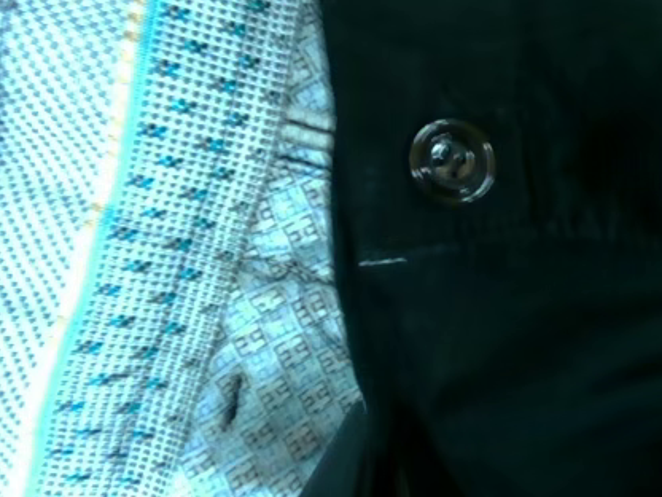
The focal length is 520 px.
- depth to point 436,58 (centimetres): 9.8
